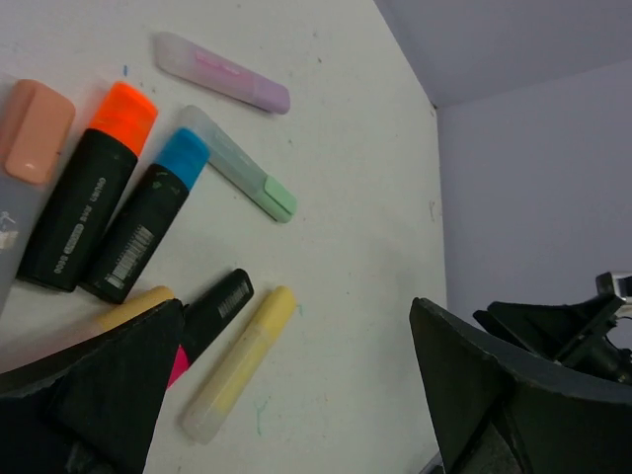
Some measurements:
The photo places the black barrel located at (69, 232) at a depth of 16.3 cm.
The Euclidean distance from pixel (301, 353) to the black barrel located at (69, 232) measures 21.3 cm.
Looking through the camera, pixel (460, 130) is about 90.8 cm away.
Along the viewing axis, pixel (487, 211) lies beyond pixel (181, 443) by 63.0 cm.
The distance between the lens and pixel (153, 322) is 12.2 cm.
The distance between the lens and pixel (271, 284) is 30.1 cm.
